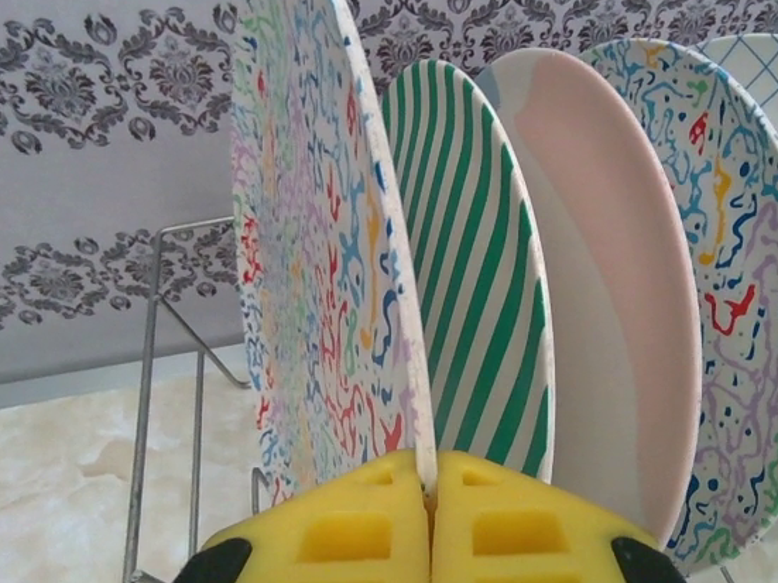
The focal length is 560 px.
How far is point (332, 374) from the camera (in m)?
0.166
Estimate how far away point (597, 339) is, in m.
0.194
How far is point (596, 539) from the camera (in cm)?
6.3
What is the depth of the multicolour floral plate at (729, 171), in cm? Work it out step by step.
True span: about 17.6 cm
Edge pixels: (683, 48), (766, 529)
Span in the image = sqrt((766 - 683)^2 + (529 - 48)^2) = 488 px
Depth = focal length * true span / span in the image = 560 * 17.6 / 488 = 20.2 cm
